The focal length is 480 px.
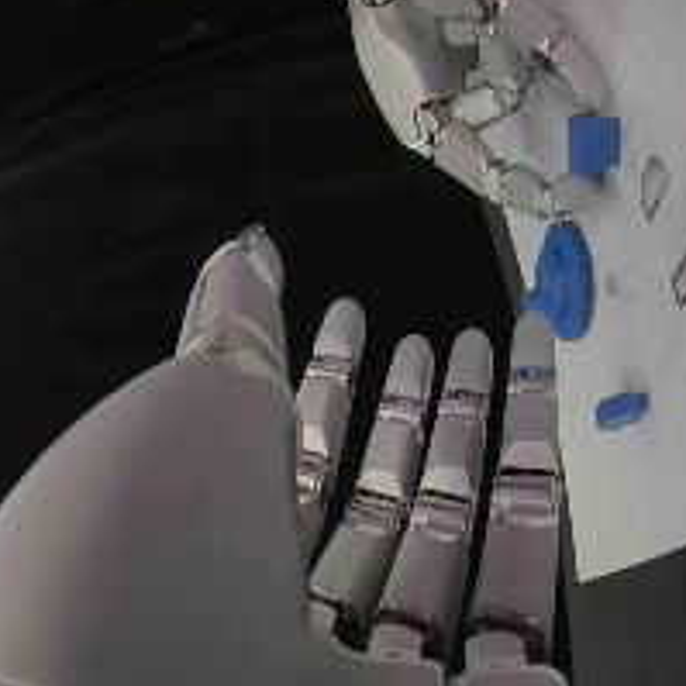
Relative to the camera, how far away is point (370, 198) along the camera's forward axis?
2.595 feet

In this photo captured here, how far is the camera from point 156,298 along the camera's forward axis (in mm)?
774

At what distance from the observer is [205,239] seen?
2.669ft

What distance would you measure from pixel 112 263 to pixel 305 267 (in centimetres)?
40.2

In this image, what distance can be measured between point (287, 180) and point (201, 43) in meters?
0.583

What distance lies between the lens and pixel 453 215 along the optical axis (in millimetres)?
753

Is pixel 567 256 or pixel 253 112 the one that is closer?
pixel 567 256

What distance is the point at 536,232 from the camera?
341 millimetres

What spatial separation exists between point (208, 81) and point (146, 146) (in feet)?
0.684

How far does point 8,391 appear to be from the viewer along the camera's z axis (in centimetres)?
73.8

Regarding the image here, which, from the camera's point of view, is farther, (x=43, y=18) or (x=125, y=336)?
(x=43, y=18)

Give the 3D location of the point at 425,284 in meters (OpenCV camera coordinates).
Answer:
(0.124, -0.069, 0.701)

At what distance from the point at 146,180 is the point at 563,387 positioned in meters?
0.884

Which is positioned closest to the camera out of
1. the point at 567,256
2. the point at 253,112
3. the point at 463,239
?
the point at 567,256

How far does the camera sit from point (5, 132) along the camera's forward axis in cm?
121.4

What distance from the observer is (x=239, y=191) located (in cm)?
85.2

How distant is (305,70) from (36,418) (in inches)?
32.15

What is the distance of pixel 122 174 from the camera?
949mm

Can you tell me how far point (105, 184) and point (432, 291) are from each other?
0.754 metres

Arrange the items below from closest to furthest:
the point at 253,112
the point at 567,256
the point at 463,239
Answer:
1. the point at 567,256
2. the point at 463,239
3. the point at 253,112

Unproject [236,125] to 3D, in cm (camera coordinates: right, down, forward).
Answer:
(-21.5, -37.7, 94.3)

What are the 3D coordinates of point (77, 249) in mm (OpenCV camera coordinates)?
(-560, -165, 872)

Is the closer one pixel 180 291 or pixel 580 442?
pixel 580 442
